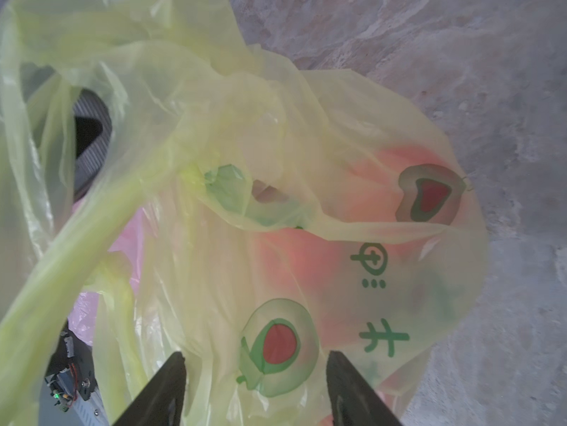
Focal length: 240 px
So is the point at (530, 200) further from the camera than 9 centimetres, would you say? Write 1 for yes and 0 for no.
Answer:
1
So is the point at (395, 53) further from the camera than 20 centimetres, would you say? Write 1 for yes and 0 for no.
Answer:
1
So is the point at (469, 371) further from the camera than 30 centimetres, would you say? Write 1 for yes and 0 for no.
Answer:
0
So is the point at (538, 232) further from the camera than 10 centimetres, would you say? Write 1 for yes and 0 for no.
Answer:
1
